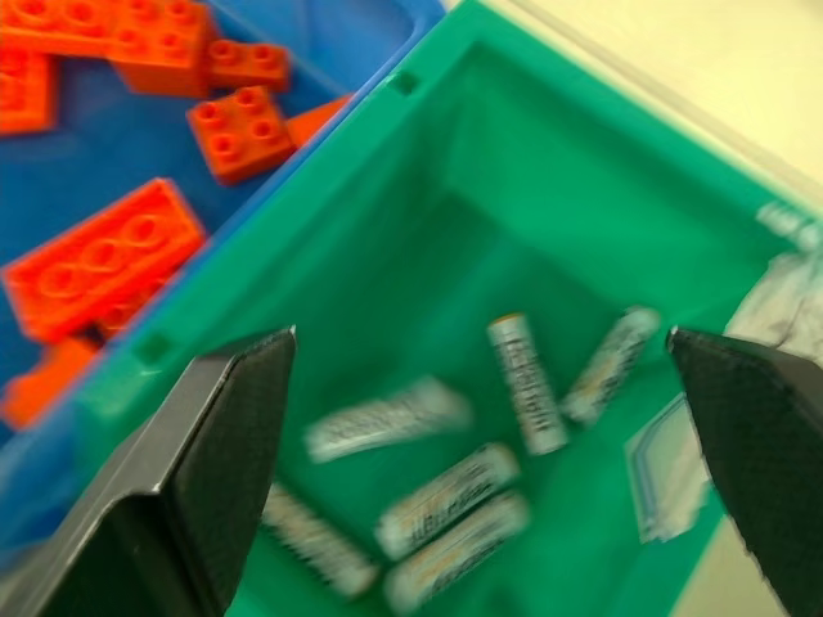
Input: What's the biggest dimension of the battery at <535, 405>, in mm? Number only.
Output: 51
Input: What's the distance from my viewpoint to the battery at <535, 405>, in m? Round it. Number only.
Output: 0.18
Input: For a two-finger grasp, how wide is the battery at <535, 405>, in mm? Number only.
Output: 14
